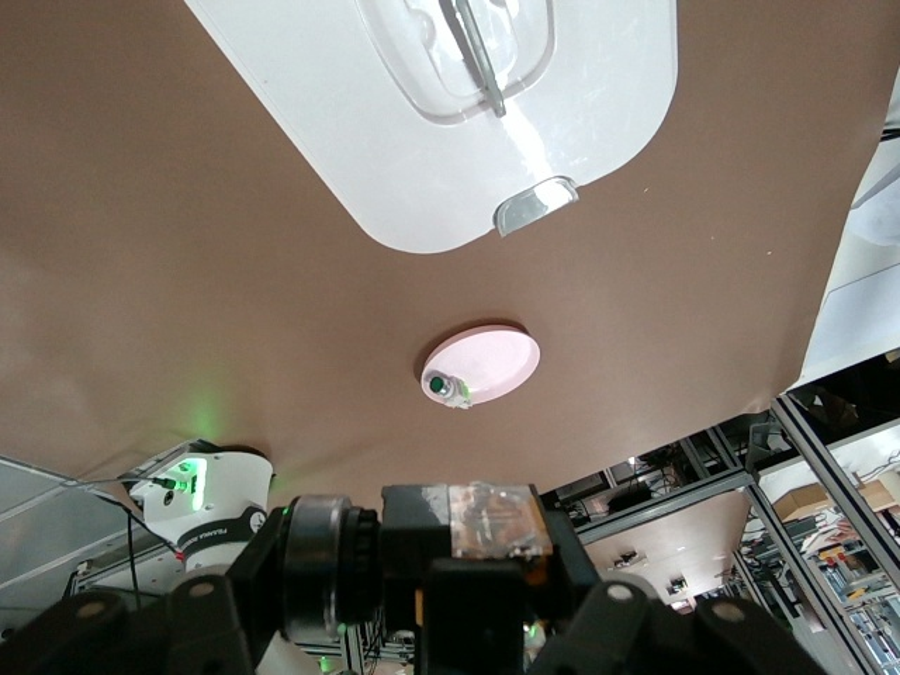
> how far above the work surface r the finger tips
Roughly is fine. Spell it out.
forty-one centimetres
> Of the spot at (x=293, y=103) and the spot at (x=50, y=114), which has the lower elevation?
the spot at (x=50, y=114)
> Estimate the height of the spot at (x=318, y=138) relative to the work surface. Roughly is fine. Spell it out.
fifteen centimetres
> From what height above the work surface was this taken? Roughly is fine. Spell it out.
forty-six centimetres
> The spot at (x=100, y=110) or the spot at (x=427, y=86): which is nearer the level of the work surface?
the spot at (x=100, y=110)
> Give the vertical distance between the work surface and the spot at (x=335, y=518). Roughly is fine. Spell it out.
forty centimetres
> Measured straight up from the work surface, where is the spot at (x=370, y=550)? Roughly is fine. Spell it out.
forty-one centimetres
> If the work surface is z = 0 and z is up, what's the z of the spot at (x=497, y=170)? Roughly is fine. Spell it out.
fifteen centimetres
